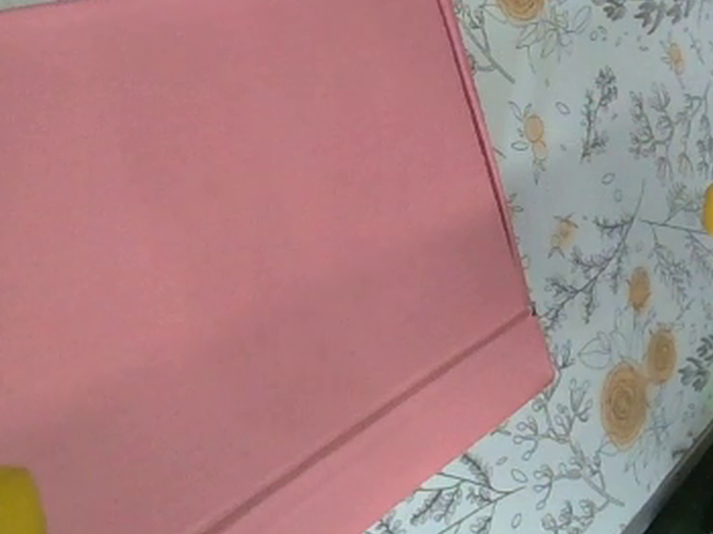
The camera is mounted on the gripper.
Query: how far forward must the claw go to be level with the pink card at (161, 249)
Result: around 95 mm
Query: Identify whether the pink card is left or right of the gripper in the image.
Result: left
